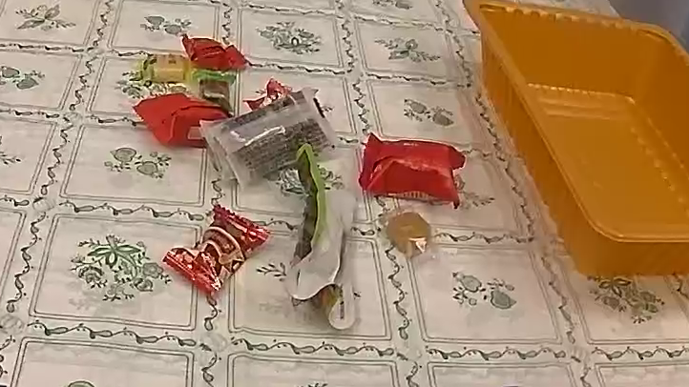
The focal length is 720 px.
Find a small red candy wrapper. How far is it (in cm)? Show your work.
Location: (398, 170)
Edge pixels: (362, 162), (452, 175)
Size in pixels = √((452 − 362)² + (175 − 162)²) = 91 px
Physical size ≈ 5.6 cm
Distance from the camera = focal length × physical size / size in pixels = 720 × 5.6 / 91 = 44.3 cm
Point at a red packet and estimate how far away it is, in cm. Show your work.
Location: (176, 117)
Edge pixels: (141, 119), (224, 119)
Size in pixels = 224 − 141 = 83 px
Physical size ≈ 5.2 cm
Distance from the camera = focal length × physical size / size in pixels = 720 × 5.2 / 83 = 45.1 cm
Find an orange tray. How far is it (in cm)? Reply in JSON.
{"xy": [653, 173], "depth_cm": 49.9}
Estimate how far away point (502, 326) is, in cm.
37.0
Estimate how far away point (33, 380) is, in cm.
31.7
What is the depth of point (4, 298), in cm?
34.8
